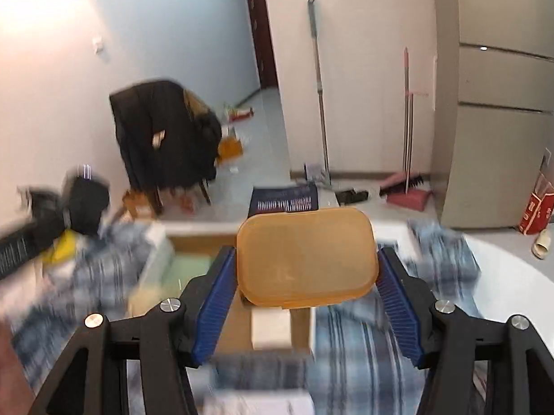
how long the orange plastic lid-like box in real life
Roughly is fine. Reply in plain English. I make the orange plastic lid-like box about 0.06 metres.
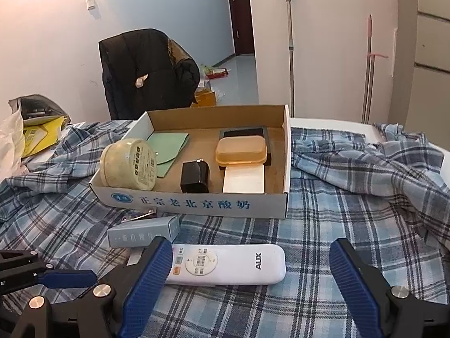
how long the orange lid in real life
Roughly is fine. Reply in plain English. I make the orange lid about 0.06 metres.
